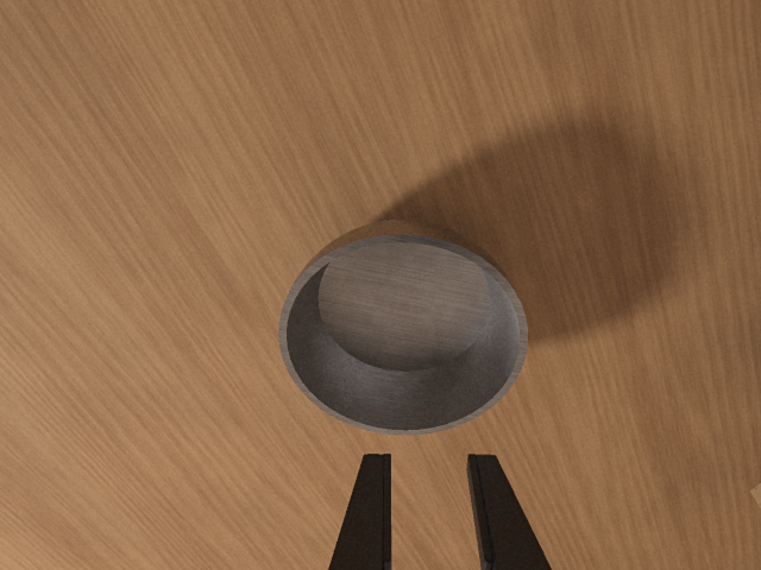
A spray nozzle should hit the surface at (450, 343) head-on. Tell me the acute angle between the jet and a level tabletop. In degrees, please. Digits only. 90
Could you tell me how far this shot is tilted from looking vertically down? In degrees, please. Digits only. 31
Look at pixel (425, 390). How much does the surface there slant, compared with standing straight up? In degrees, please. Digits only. 21
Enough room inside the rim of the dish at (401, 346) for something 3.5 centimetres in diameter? Yes.
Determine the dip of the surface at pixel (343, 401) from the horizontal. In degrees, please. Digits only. 83
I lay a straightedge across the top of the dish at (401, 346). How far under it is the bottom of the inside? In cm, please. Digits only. 2.3
